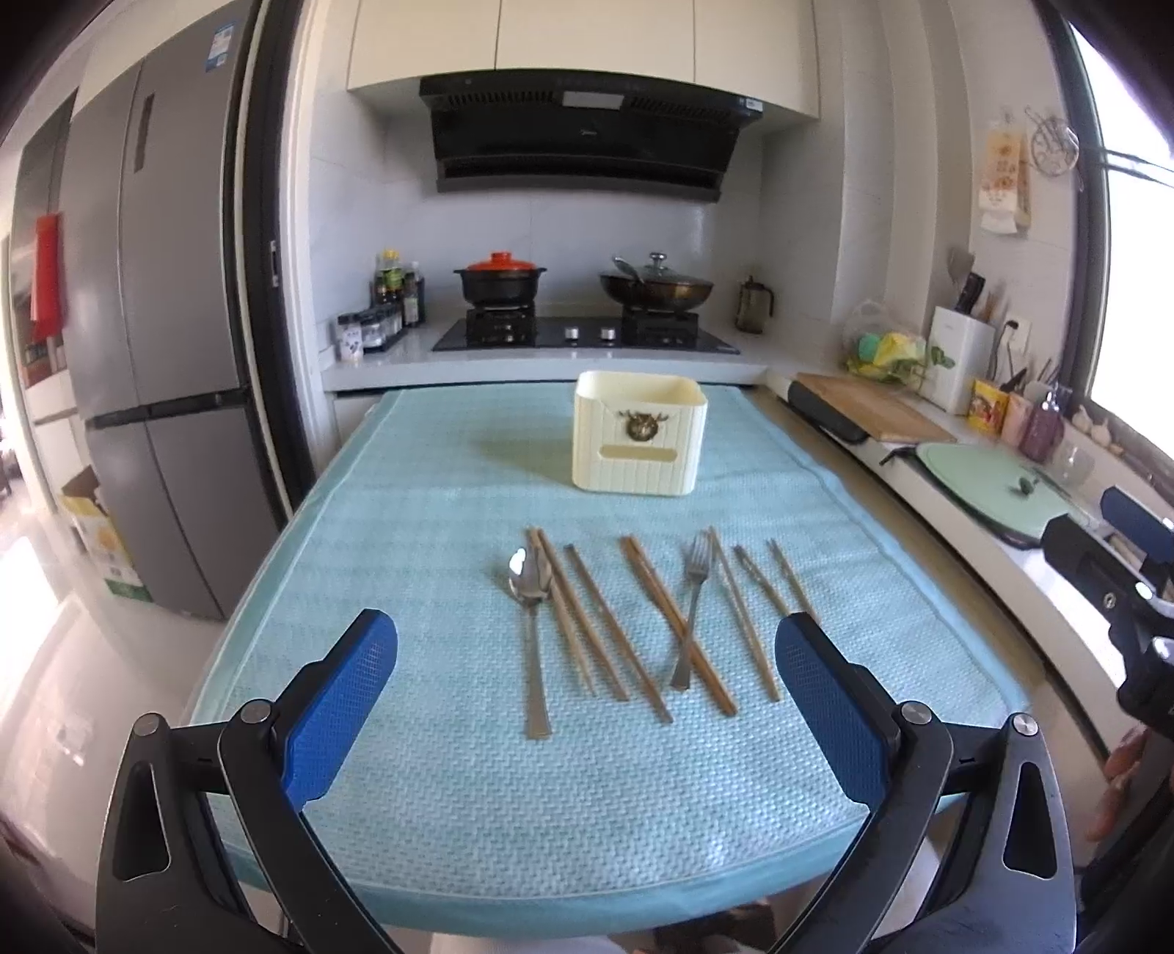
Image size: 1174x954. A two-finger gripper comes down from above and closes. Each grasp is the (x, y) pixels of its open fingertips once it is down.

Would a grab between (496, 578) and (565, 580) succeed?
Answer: Yes

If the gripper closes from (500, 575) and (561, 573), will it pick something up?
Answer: Yes

